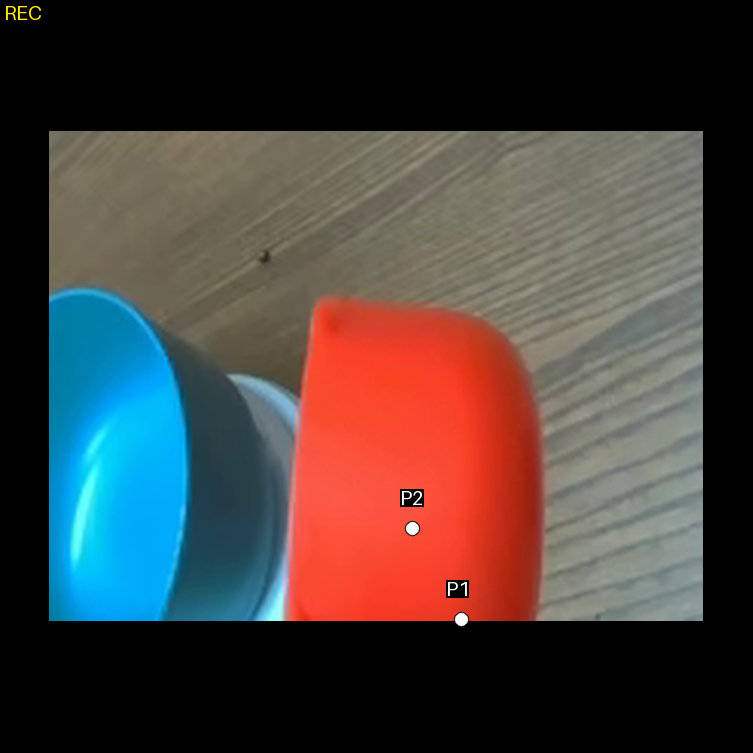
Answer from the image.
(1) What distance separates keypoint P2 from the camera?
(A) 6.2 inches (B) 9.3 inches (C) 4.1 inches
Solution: C
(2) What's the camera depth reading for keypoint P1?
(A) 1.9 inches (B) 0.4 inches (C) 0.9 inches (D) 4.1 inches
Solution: D
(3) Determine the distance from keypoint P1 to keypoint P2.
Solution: 0.4 inches.
